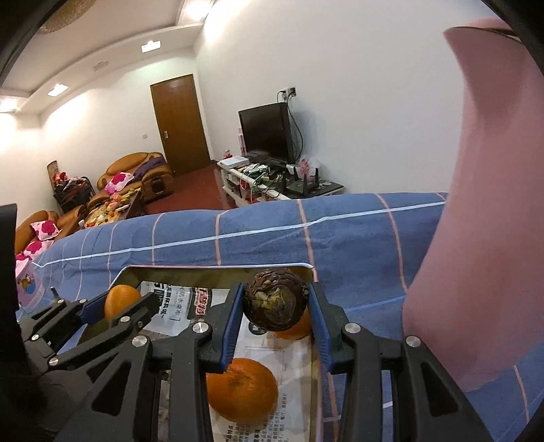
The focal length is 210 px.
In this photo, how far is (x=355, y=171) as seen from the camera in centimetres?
110.9

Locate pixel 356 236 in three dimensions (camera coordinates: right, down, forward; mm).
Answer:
(79, 3, 189)

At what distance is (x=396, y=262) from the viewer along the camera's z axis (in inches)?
7.14

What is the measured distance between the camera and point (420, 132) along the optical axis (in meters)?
0.653

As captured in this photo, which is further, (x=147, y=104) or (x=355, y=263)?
(x=147, y=104)

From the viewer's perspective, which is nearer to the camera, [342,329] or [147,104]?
[342,329]

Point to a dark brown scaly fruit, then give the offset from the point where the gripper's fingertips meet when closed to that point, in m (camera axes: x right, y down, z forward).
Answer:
(276,299), offset (0.000, -0.003, -0.025)

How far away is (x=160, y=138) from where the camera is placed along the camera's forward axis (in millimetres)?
3385

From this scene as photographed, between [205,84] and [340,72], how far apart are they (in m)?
3.166

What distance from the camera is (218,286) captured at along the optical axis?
0.631 feet

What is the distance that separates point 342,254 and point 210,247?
0.430ft

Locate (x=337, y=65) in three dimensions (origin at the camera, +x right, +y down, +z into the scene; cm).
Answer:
(34.6, -93.4, 83.5)

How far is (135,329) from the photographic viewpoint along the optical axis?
0.326 ft

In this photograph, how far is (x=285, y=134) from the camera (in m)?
1.321

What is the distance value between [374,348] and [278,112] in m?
1.488

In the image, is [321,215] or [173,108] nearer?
[321,215]

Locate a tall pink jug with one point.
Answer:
[482, 221]

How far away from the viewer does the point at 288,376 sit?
0.127 metres

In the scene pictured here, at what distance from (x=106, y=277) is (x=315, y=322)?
0.959 ft
